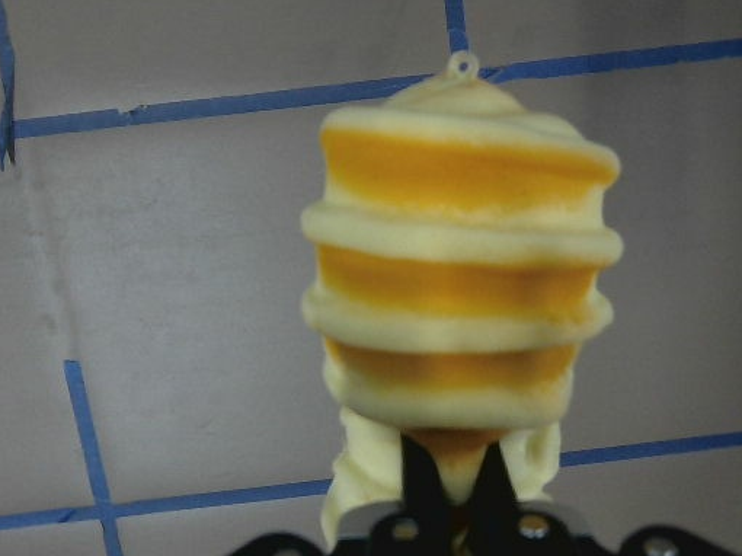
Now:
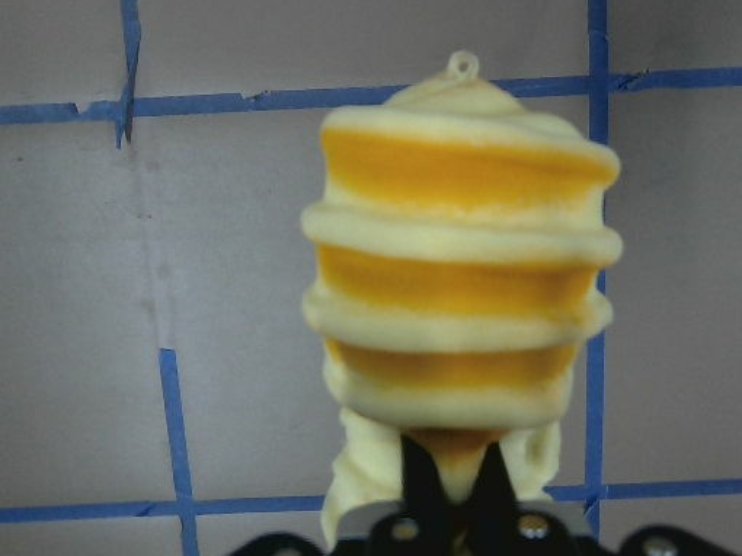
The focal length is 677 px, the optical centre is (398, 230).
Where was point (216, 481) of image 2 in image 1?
[131, 483]
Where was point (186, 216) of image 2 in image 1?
[76, 231]
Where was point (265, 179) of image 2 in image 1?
[149, 191]
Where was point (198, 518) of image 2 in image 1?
[118, 521]
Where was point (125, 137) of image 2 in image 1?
[9, 159]
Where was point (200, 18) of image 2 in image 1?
[70, 39]
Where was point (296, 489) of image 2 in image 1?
[209, 486]
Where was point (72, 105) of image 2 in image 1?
out of view
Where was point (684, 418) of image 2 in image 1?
[574, 391]
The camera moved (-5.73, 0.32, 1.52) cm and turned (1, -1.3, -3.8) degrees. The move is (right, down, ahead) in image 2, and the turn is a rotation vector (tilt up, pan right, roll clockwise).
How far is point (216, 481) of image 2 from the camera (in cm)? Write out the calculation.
Match in image 1: (131, 483)
Lens distortion: small
With the camera's turn undone = (131, 483) rotated by (-1, 1.3, 3.8) degrees = (130, 476)
Disparity in x = 130 - 216 = -86 px
Pixels from centre = 130 - 398 = -268 px
Depth = (focal length * move right - pixels from centre * move ahead) / disparity = (677 * (-5.73) - (-268) * 1.52) / (-86) = (-3879.21 - (-407.36)) / (-86) = -3471.85 / (-86) = 40.4 cm
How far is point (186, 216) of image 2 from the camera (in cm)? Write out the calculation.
Match in image 1: (76, 231)
Lens distortion: small
With the camera's turn undone = (76, 231) rotated by (-1, 1.3, 3.8) degrees = (95, 222)
Disparity in x = 95 - 186 = -91 px
Pixels from centre = 95 - 398 = -303 px
Depth = (focal length * move right - pixels from centre * move ahead) / disparity = (677 * (-5.73) - (-303) * 1.52) / (-91) = (-3879.21 - (-460.56)) / (-91) = -3418.65 / (-91) = 37.6 cm
